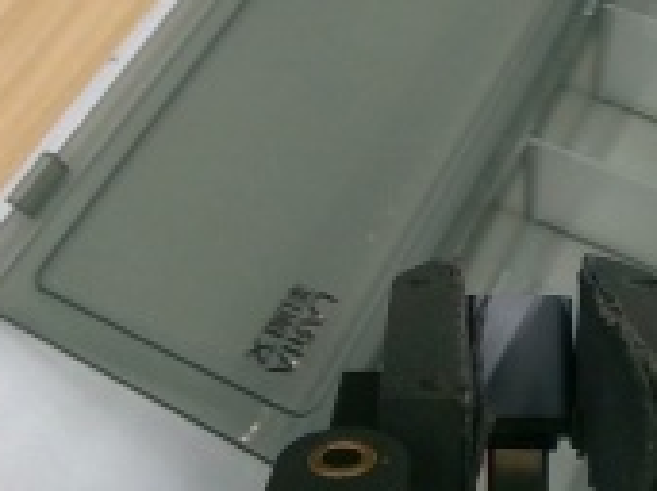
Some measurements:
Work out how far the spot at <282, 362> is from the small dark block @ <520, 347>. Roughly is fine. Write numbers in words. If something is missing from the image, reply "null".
one hundred thirty-five millimetres
